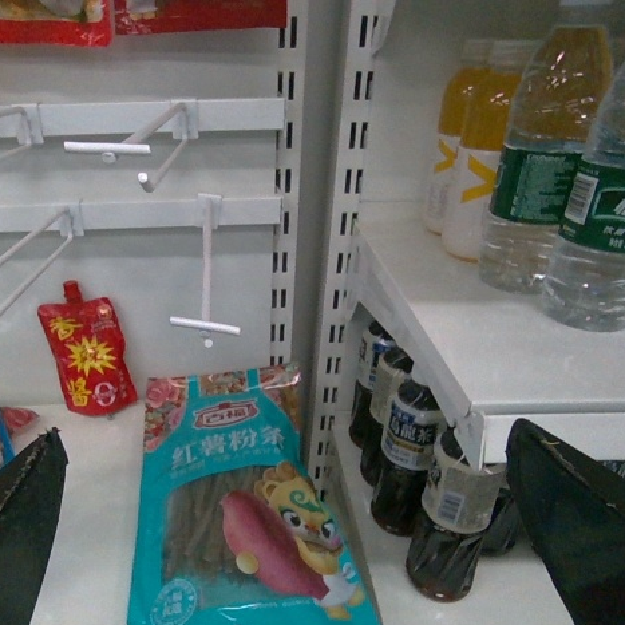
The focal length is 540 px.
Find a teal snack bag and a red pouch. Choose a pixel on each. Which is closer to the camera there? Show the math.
Teal snack bag: pixel (244, 558), depth ≈ 45.1 cm
Red pouch: pixel (80, 328), depth ≈ 64.9 cm
Comparison: 45.1 < 64.9
Answer: teal snack bag
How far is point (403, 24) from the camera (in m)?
0.514
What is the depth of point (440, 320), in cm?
40.7
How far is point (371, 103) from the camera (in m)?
0.553
